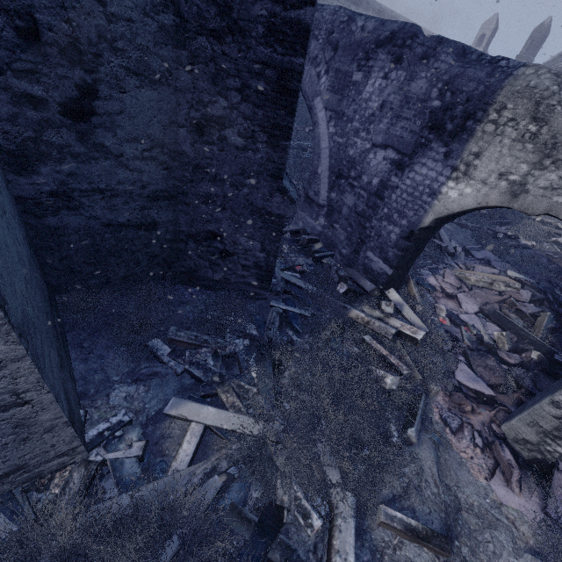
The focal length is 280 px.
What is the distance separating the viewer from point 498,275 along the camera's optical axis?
308 inches

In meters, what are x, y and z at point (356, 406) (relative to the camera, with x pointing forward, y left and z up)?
(3.92, -1.05, -1.74)

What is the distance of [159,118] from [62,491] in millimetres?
4102

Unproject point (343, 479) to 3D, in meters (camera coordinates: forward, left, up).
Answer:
(3.25, -0.73, -2.30)

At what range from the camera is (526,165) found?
364 centimetres

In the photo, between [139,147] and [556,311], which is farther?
[556,311]

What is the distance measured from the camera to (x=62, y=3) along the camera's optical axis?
257cm

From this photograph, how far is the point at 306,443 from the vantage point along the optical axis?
3357 millimetres

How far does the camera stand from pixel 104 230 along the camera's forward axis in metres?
4.03

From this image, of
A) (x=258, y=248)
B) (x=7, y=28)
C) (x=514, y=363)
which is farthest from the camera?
(x=514, y=363)

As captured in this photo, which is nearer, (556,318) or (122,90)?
(122,90)

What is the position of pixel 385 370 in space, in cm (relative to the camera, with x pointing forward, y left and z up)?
(440, -164, -140)

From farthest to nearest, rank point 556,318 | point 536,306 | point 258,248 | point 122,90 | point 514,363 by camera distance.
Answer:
point 536,306 > point 556,318 > point 514,363 > point 258,248 > point 122,90

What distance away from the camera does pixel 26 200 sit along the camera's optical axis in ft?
10.9

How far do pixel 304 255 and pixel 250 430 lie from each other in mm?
4501

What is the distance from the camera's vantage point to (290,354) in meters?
4.53

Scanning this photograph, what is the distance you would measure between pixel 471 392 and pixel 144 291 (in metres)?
5.84

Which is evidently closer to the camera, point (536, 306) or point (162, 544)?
point (162, 544)

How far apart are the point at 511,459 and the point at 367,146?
5567mm

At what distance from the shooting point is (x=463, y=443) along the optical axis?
4.12 metres

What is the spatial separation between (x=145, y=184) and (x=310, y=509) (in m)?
4.51

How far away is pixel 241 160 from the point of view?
13.0 feet

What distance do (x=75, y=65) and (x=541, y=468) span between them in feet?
24.7
